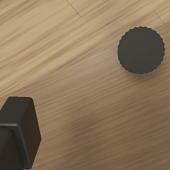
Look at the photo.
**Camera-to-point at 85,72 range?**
15.6 cm

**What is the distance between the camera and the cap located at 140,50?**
12.1 cm

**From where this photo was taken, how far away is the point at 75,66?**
15.7 cm

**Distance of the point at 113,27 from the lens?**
15.4 cm

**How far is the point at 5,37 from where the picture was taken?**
16.5 cm

